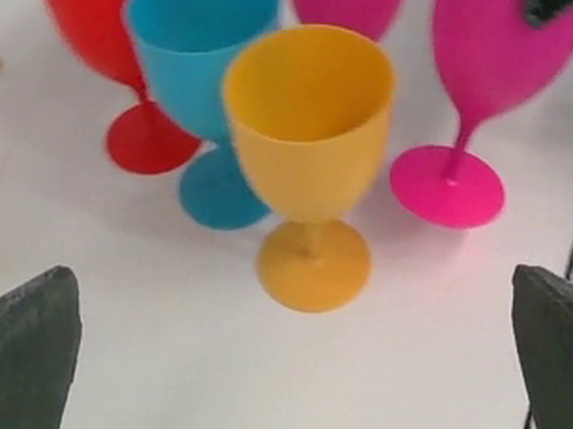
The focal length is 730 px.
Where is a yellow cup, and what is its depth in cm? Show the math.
Pixel: (309, 90)
Edge pixels: (239, 157), (374, 177)
Span in the image = √((374 - 239)² + (177 - 157)²) = 136 px
True span ≈ 6.9 cm
Depth = focal length · true span / span in the image = 730 · 6.9 / 136 = 37.0 cm
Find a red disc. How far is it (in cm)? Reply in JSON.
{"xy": [146, 147], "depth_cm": 54.8}
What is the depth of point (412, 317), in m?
0.459
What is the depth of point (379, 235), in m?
0.498
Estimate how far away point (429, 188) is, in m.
0.446
